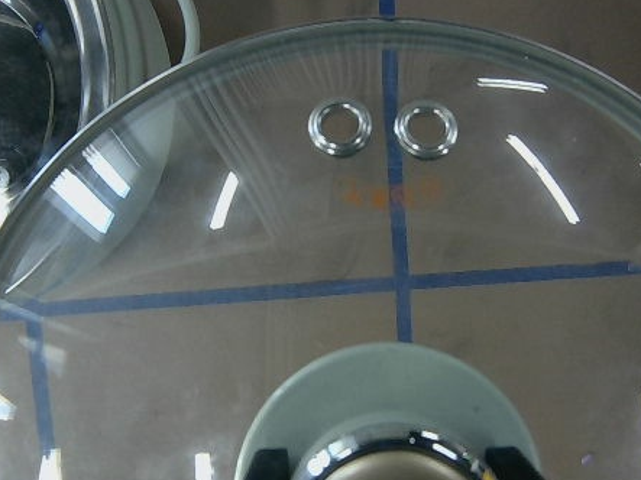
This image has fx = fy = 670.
The point at x=423, y=107 is how far from the camera, in inches?
8.0
The point at x=209, y=22 is how far from the camera, in inches?
16.5
The point at x=57, y=370 is how far from the camera, in inches?
8.4
The point at x=25, y=208 is how far from the camera, in inches?
7.8
The point at x=86, y=457 is how far from the camera, in inches?
8.4
The point at x=104, y=32 is how far from the camera, in inches?
11.6
Straight-line distance, the point at x=209, y=22 to the point at x=104, y=32, in inches?
5.3
What's the z-distance of the point at x=420, y=304 from the camera, in inches?
16.5
